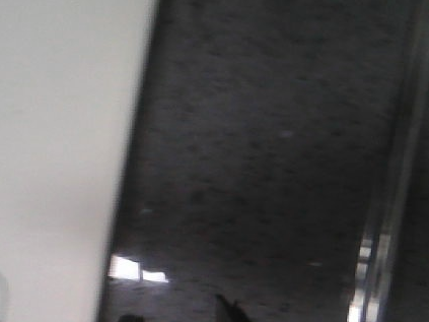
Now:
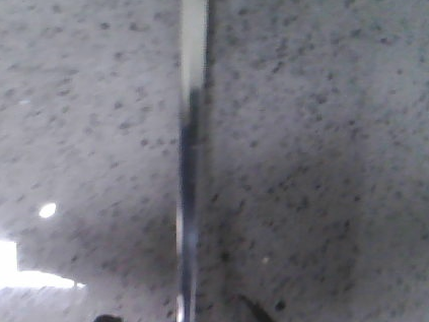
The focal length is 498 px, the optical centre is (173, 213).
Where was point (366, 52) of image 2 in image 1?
out of view
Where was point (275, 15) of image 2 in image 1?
out of view
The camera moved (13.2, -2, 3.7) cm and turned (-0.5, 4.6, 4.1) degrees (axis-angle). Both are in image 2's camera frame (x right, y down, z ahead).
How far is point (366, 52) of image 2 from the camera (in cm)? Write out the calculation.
Same point in image 1: out of view, so can't triangulate
Depth by eye: about 17.2 cm
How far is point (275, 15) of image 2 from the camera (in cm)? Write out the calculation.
Same point in image 1: out of view, so can't triangulate
Depth by eye: about 16.9 cm
